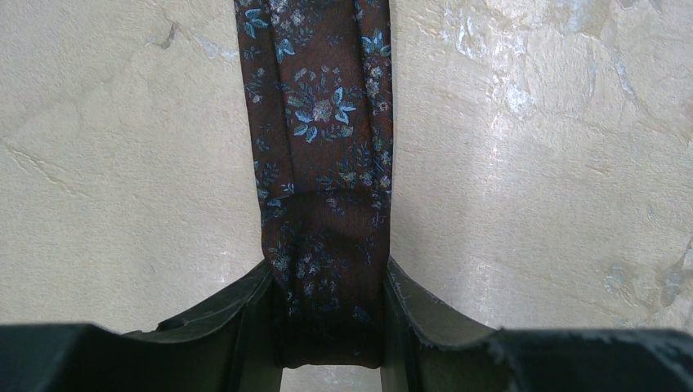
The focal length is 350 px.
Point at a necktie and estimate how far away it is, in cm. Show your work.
Pixel: (314, 42)
Edge pixels: (257, 185), (391, 180)
Apparent size = sqrt((391 - 257)**2 + (185 - 180)**2) = 134 px
True size ~ 5.7 cm
Distance = focal length * true size / apparent size = 350 * 5.7 / 134 = 14.9 cm
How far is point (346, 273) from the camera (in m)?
0.126
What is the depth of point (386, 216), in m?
0.145
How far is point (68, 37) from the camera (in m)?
0.155
